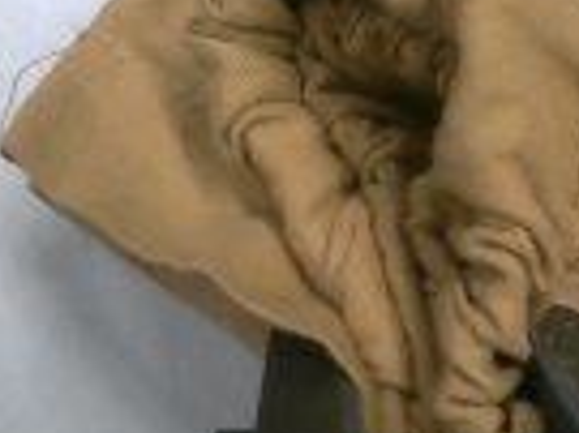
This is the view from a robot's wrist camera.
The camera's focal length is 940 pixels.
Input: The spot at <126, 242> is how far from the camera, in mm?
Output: 100 mm
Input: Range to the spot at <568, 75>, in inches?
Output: 3.6 in
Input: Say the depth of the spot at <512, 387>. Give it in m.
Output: 0.089 m
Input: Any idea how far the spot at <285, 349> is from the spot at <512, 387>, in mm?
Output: 23 mm
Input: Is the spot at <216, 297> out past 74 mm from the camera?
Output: Yes
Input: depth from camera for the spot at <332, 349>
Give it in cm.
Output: 9.2 cm
